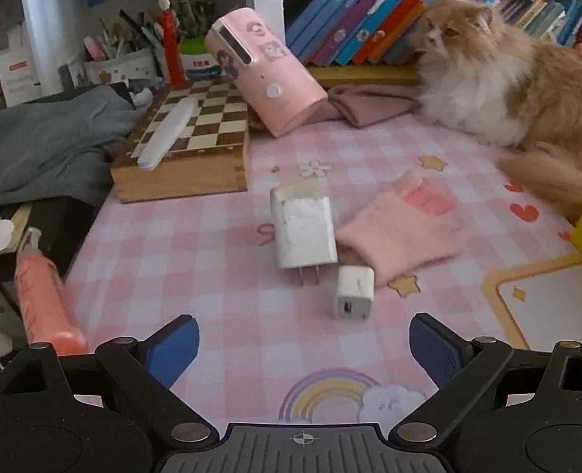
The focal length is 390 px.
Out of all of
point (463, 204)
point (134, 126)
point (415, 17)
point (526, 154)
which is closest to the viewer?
point (463, 204)

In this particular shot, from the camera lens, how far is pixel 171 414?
0.216 ft

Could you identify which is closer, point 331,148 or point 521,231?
point 521,231

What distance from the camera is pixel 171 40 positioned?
490mm

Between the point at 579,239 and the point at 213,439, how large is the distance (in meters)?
0.378

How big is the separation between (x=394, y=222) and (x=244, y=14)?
0.324 m

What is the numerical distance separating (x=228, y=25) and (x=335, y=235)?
0.306 metres

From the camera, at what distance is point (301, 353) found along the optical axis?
252 millimetres

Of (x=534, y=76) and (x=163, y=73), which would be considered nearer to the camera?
(x=534, y=76)

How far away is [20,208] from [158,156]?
195 millimetres

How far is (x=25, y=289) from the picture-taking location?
9.88 inches

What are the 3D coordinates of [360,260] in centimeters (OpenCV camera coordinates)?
(5.2, 1.8, 29.0)

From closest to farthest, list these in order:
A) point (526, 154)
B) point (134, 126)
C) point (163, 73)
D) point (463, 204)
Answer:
point (463, 204)
point (526, 154)
point (134, 126)
point (163, 73)

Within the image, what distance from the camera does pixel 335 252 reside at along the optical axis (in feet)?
0.977

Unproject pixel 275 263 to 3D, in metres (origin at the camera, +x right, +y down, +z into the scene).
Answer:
(-0.013, 0.022, 0.319)

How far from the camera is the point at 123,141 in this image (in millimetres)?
429

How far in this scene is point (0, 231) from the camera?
0.347m

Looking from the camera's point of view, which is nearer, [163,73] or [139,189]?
[139,189]

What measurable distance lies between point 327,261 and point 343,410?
11.2 cm

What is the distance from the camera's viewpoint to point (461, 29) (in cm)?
42.7

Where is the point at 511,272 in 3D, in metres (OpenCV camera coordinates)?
(0.187, 0.032, 0.290)

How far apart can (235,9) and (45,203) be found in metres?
0.555

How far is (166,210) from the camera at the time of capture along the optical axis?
0.386m
